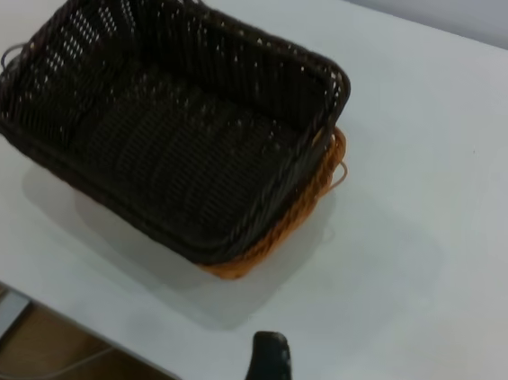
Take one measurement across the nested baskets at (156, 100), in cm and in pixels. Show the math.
True span ≈ 31.9 cm
Edges: (37, 31), (321, 196)
Span in pixels = √((321 − 37)² + (196 − 31)²) = 328 px
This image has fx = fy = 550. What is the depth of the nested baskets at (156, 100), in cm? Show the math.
Depth = focal length × true span ÷ span in pixels = 550 × 31.9 ÷ 328 = 53.5 cm
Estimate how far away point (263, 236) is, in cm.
45.4
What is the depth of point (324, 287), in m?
0.53
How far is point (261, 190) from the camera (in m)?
0.41
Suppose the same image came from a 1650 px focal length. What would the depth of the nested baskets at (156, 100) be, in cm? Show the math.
Depth = focal length × true span ÷ span in pixels = 1650 × 31.9 ÷ 328 = 160.5 cm
